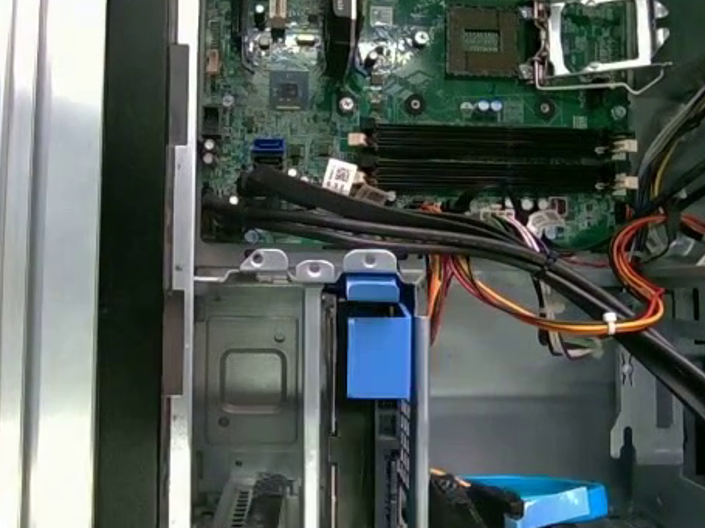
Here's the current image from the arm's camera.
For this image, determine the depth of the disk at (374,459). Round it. 20 cm
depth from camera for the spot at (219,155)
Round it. 33 cm
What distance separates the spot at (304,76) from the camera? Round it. 34 cm
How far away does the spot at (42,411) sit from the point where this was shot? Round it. 34 cm
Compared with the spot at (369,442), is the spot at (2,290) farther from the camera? Yes
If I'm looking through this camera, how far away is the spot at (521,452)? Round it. 36 cm
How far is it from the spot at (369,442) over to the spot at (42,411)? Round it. 23 cm
